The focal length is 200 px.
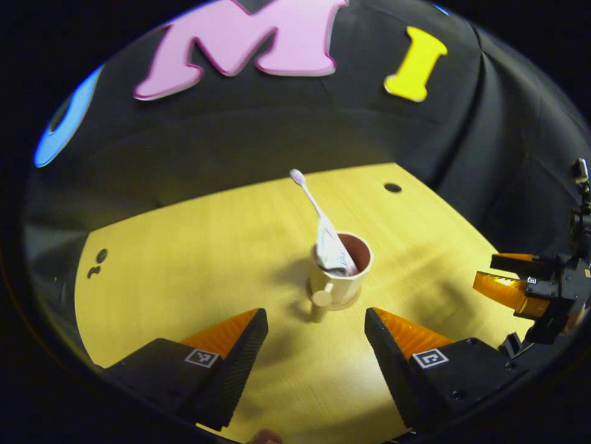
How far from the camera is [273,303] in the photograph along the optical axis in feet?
0.895

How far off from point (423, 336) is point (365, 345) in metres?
0.179

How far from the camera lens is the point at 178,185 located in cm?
40.0

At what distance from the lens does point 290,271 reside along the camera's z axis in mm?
314

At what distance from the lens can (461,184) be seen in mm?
472

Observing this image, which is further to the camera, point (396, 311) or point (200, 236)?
point (200, 236)

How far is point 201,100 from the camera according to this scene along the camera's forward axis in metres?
0.256

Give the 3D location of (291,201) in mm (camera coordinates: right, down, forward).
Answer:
(-10, -52, 447)

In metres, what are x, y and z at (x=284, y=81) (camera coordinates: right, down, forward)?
(-0.030, -0.283, 0.268)

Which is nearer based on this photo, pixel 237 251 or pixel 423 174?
pixel 237 251

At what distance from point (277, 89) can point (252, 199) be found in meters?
0.280

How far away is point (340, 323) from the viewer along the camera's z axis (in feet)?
0.806

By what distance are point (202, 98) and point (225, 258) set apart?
1.085 feet

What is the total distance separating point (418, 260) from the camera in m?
0.290

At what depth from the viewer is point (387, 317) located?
11.0 centimetres

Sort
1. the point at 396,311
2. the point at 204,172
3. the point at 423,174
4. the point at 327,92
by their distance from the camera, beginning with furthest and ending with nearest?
the point at 423,174 > the point at 204,172 > the point at 327,92 > the point at 396,311

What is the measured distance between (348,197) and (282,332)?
0.352 meters

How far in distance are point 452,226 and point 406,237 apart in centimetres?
12.5

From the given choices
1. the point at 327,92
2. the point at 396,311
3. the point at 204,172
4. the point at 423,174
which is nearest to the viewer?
the point at 396,311

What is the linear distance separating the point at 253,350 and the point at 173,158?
40.8 centimetres

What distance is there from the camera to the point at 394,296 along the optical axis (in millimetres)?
255

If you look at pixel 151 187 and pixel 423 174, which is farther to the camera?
pixel 423 174

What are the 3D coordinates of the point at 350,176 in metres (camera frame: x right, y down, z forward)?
(0.148, -0.143, 0.508)
